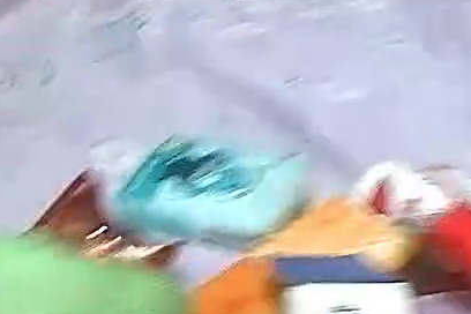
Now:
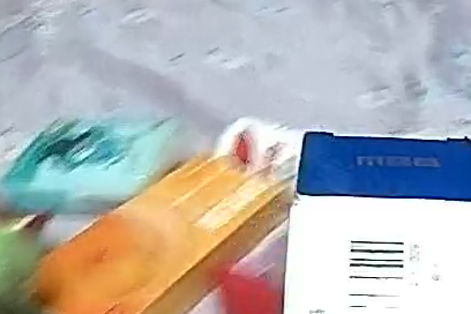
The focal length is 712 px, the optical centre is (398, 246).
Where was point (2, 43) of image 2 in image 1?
[104, 37]
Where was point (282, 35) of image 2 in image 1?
[398, 70]
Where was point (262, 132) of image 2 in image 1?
[403, 182]
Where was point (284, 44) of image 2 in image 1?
[401, 81]
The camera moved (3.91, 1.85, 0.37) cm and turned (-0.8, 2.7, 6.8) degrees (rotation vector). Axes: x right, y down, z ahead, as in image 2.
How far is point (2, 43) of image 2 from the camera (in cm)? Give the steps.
Same point in image 1: (104, 37)
Lens distortion: too large to triangulate
Depth by eye ~ 42.0 cm
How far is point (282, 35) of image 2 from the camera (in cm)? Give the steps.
Same point in image 1: (398, 70)
Lens distortion: too large to triangulate
Depth by eye ~ 42.4 cm
